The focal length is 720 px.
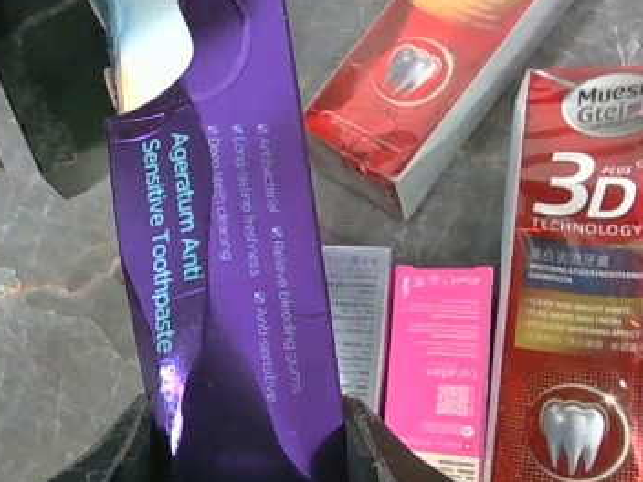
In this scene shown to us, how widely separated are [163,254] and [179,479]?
0.04 metres

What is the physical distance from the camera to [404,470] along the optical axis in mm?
100

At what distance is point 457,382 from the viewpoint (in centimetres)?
27.0

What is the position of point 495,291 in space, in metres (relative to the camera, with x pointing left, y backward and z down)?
(-0.071, -0.298, 0.021)

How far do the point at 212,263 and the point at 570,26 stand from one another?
281 millimetres

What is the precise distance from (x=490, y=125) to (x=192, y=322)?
24.7 centimetres

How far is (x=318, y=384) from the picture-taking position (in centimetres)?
12.9

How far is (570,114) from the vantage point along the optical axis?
0.30 m

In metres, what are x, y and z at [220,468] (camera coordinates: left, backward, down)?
(0.018, -0.123, 0.040)

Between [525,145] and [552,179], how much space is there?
18 millimetres

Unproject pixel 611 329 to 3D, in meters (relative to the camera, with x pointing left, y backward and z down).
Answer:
(-0.103, -0.262, 0.032)

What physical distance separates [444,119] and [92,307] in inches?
7.65

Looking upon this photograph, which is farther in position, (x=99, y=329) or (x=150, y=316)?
(x=99, y=329)

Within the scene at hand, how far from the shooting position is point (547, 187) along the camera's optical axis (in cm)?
28.7

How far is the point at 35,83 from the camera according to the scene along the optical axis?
0.675 ft

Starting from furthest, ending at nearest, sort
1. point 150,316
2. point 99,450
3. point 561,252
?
point 561,252, point 150,316, point 99,450

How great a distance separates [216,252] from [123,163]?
2.6 centimetres

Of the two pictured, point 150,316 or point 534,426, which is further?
point 534,426

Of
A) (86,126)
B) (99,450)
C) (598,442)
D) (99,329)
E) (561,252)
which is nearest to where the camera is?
(99,450)

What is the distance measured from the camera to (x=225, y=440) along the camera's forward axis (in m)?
0.12

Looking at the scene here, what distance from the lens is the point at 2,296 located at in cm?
37.3

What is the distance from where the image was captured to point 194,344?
0.424ft

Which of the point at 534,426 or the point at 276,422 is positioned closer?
the point at 276,422
